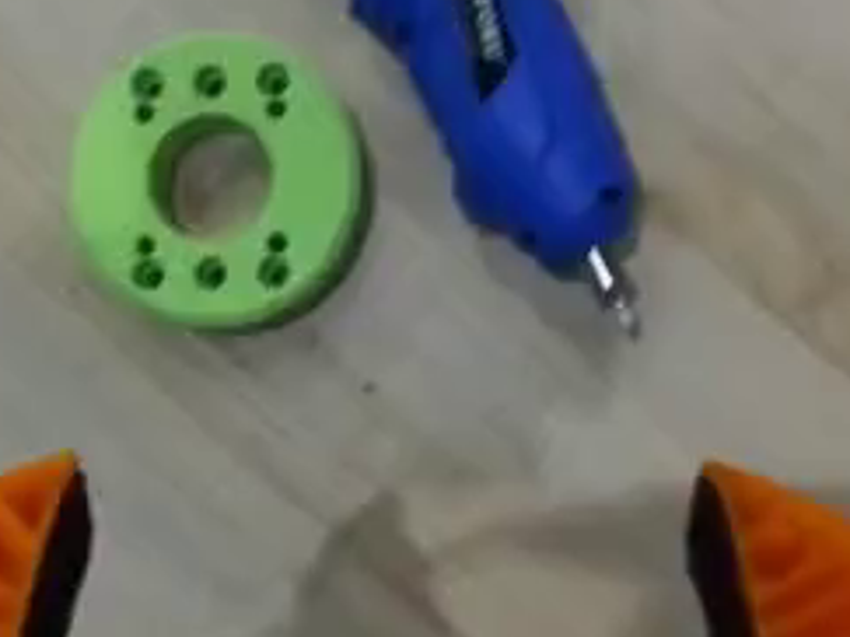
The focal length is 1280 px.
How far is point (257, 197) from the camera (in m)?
0.392
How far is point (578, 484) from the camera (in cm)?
38.0
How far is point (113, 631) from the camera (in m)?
0.398
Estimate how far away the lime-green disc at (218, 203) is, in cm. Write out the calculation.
Physical size: about 8.7 cm
Opposite edges: (218, 36), (218, 330)
Size in pixels = 330 - 36 = 294 px
Distance from the camera = focal length * physical size / size in pixels = 1280 * 8.7 / 294 = 37.9 cm
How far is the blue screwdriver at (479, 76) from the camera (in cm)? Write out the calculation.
Physical size: about 4.5 cm
Opposite edges: (424, 99), (579, 35)
Size in pixels = sqrt((579 - 424)^2 + (99 - 35)^2) = 168 px
Distance from the camera = focal length * physical size / size in pixels = 1280 * 4.5 / 168 = 34.3 cm
